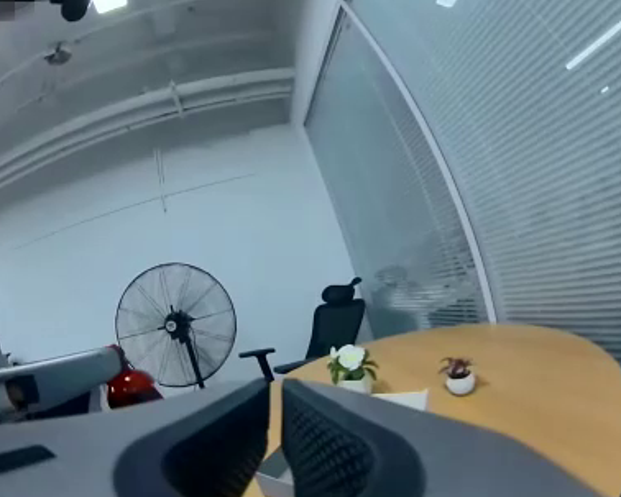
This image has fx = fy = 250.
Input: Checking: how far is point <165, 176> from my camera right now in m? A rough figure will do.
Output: 2.0 meters.
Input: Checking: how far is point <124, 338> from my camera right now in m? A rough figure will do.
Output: 1.2 meters.
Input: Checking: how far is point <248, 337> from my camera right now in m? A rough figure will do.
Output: 1.8 meters.
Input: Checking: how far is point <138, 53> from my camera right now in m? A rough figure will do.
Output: 1.6 meters.
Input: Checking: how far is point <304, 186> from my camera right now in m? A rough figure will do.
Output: 2.2 meters.
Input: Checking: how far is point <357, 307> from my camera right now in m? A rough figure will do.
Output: 1.4 meters.
